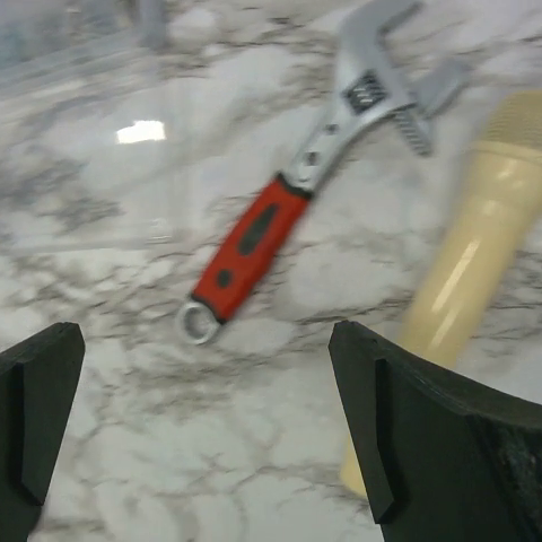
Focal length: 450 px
Operator: Still short of the red-handled wrench at (268,232) after the jaws advance 60 millimetres straight ahead?
Robot: Yes.
Operator: left or right to line up w/ the red-handled wrench at (268,232)?
Robot: Right.
